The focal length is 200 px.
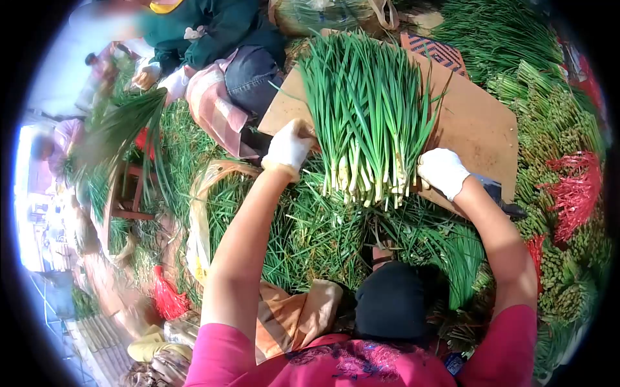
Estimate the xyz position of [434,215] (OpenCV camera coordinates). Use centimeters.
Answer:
(39.9, 7.1, 58.7)

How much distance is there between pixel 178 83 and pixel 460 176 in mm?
709

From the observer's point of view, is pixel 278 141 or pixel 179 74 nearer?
pixel 278 141

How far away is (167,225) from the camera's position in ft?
3.077

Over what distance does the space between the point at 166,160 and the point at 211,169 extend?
0.453m

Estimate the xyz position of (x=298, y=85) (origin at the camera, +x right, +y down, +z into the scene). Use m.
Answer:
(-0.045, -0.266, 0.432)

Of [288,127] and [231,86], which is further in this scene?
[231,86]

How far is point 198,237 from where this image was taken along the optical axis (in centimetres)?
70.4

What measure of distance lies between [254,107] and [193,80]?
0.696 ft

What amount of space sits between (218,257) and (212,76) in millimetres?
440

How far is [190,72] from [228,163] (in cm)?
38.9

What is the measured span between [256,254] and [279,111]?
326 millimetres

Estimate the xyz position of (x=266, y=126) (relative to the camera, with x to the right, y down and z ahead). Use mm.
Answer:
(-118, -159, 437)

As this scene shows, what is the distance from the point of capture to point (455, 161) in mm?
289

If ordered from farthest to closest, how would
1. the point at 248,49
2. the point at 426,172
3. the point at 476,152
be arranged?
the point at 248,49 → the point at 476,152 → the point at 426,172

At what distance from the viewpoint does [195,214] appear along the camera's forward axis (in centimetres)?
68.1

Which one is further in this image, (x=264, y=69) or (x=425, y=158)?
(x=264, y=69)

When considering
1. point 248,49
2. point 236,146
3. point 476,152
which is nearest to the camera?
point 476,152

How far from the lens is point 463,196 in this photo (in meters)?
0.254

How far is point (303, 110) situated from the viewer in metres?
0.429

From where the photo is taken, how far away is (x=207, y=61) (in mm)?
402

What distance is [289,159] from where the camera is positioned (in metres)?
0.334

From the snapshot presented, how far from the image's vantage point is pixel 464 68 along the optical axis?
486mm
